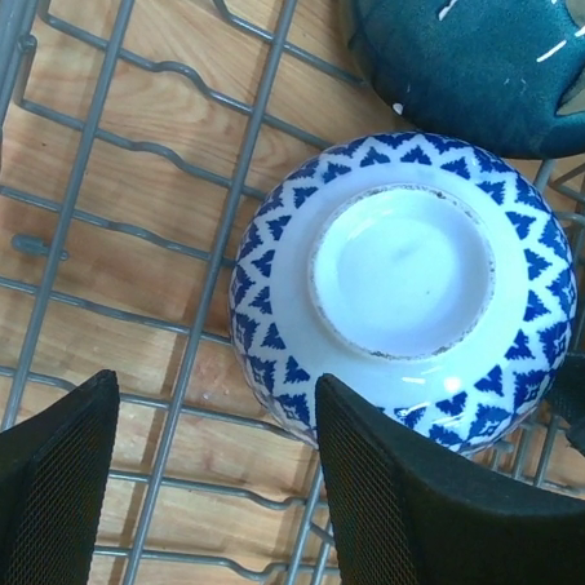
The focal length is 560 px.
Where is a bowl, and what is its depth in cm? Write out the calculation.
Location: (402, 283)
Edges: (232, 280), (575, 301)
Apparent size = √((575 − 232)² + (301 − 280)²) = 344 px
Physical size ≈ 9.6 cm
Depth = focal length × physical size ÷ apparent size = 560 × 9.6 ÷ 344 = 15.6 cm
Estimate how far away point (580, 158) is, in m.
0.28
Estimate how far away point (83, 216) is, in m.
0.19
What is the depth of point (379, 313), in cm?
14.5
